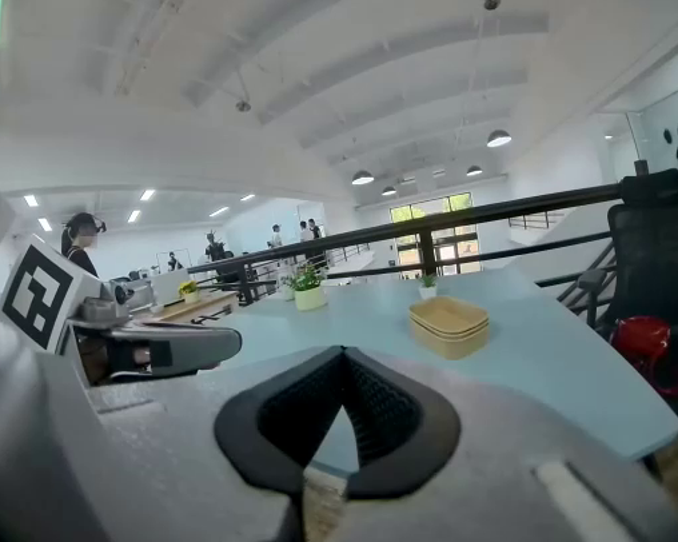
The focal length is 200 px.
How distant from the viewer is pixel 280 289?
95.4cm

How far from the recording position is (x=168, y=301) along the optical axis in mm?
1300

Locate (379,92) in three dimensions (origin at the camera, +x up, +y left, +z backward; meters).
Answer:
(3.379, -0.757, -2.945)

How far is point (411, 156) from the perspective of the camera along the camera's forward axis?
5056mm

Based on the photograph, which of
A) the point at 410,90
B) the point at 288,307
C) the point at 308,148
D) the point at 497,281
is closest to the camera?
the point at 497,281

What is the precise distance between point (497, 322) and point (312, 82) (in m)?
4.060

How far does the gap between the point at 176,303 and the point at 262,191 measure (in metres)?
3.020

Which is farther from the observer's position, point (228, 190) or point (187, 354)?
point (228, 190)

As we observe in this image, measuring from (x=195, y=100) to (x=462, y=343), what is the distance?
415.0 centimetres

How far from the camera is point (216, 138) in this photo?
2665 millimetres

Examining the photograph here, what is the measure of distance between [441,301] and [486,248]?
19.745 feet

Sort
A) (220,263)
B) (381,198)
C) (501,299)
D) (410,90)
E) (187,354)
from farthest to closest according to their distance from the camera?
(381,198) > (410,90) > (220,263) > (501,299) > (187,354)

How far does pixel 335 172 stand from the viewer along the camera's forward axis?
5.765m

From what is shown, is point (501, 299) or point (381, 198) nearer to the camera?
point (501, 299)

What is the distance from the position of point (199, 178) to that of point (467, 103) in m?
5.357

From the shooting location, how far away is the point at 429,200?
5.689m

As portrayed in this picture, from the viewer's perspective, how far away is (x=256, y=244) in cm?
553.1

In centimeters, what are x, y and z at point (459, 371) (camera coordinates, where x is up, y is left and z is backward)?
(-17.3, -19.8, -29.3)

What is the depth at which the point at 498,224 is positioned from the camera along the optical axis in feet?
15.573

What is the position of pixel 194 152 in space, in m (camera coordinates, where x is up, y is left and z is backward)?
(1.723, 2.228, -2.385)

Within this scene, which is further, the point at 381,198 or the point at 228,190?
the point at 381,198

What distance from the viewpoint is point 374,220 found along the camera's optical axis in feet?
20.794

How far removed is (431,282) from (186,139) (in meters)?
3.631
